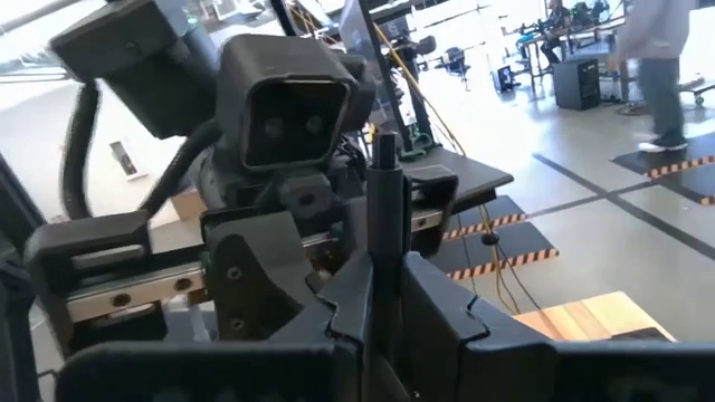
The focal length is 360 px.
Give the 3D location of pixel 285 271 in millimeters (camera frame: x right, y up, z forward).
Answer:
(-25, -24, 130)

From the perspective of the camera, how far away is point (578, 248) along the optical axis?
210.3 cm

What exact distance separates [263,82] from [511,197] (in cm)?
312.1

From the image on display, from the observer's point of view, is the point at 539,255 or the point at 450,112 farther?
the point at 450,112

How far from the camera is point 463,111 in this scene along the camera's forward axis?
15.421 feet

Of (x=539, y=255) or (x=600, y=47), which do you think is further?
(x=600, y=47)

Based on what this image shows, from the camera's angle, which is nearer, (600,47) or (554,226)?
(554,226)

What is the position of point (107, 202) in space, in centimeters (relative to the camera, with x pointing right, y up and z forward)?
(-337.0, 2.0, 490.1)

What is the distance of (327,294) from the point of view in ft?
0.247

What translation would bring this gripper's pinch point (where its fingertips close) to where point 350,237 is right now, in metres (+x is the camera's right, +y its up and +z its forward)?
(-0.012, 0.004, 0.048)

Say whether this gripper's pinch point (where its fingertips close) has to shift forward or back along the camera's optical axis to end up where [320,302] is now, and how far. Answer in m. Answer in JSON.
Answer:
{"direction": "back", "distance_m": 0.037}

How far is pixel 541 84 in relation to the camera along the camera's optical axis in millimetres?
4851

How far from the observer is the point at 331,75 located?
0.147 metres

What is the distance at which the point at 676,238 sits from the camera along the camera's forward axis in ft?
6.285

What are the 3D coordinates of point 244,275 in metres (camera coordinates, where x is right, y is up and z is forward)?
(-0.040, -0.026, 0.132)

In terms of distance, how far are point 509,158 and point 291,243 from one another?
13.056 feet

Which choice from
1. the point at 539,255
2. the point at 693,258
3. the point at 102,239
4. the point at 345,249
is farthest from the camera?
the point at 539,255

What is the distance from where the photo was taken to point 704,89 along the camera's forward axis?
11.429 ft

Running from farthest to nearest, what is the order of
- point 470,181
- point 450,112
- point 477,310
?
1. point 450,112
2. point 470,181
3. point 477,310

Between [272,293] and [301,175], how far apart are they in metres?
0.058

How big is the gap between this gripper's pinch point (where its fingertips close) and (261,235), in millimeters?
51

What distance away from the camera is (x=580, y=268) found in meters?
1.941

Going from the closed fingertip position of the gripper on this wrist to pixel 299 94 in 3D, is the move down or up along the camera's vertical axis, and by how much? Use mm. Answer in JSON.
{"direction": "up", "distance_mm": 62}

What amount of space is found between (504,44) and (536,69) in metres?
0.595

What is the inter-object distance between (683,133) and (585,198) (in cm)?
109.2

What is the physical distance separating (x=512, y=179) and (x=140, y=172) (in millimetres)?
5347

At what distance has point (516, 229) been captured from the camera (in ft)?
8.197
